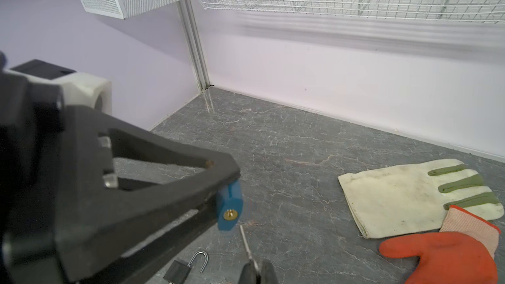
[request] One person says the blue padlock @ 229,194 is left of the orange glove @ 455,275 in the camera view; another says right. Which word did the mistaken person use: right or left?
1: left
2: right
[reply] 2
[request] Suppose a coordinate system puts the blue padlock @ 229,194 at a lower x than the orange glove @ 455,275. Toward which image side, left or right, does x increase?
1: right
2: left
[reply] 1
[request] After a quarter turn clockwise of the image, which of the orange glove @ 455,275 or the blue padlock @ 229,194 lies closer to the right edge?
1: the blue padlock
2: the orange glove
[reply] 1
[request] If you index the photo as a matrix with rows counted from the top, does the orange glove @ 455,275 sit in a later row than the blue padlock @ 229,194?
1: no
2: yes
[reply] 2
